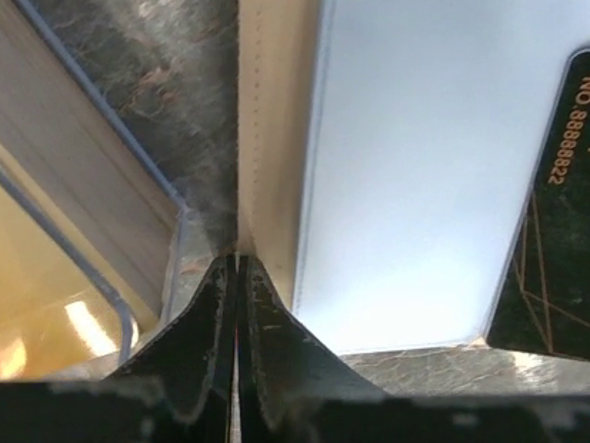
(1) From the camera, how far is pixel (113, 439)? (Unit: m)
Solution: approximately 0.032 metres
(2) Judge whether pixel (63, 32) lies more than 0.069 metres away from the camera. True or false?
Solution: true
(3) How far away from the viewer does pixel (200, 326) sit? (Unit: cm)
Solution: approximately 10.0 centimetres
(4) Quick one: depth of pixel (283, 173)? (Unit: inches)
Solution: approximately 5.2 inches
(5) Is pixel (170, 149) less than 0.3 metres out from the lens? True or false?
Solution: true
